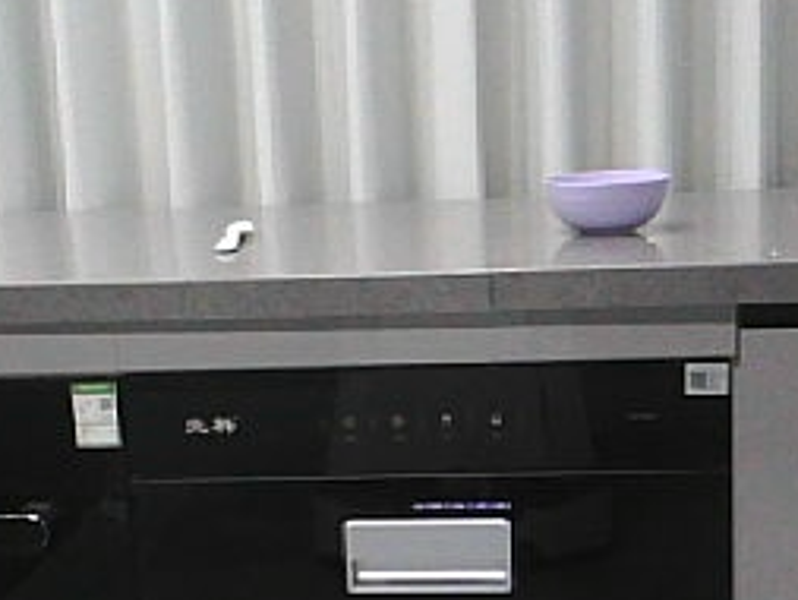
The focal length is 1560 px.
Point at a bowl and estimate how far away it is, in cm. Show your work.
Position in the image: (597, 200)
Endpoints: (550, 202), (660, 202)
Span in pixels = 660 − 550 = 110 px
Physical span ≈ 11.3 cm
Distance = focal length × physical span ÷ span in pixels = 1560 × 11.3 ÷ 110 = 160.3 cm
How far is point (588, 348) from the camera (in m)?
1.458
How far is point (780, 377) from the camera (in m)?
1.449
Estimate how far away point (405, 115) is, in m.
2.091
